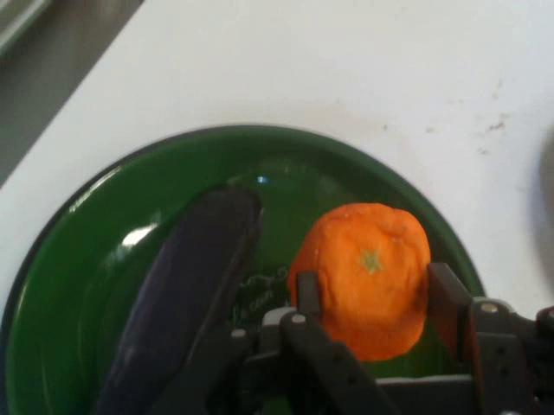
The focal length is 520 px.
Find the distance between the green plate at (87, 260) and the camera.
A: 10.4 in B: 4.7 in

A

Which would the camera see as farther away: the spot at pixel (530, 124) or the dark purple eggplant at (186, 295)?
A: the dark purple eggplant at (186, 295) B: the spot at pixel (530, 124)

B

Quick one: how much further out is the spot at pixel (155, 211) than the spot at pixel (386, 290)?
A: 2.4 in B: 4.3 in

B

the depth at the spot at pixel (382, 111)?
A: 13.9 in B: 8.1 in C: 2.7 in D: 4.7 in

A

I want to know how far the spot at pixel (403, 316) is from the camera.
A: 7.0 in B: 12.6 in

A

how far the dark purple eggplant at (186, 295) from the green plate at (87, 260)
A: 5.4 in B: 1.7 in C: 3.0 in D: 0.9 in

C

Which is farther out, the spot at pixel (241, 211) or the spot at pixel (239, 365)?
A: the spot at pixel (239, 365) B: the spot at pixel (241, 211)

B

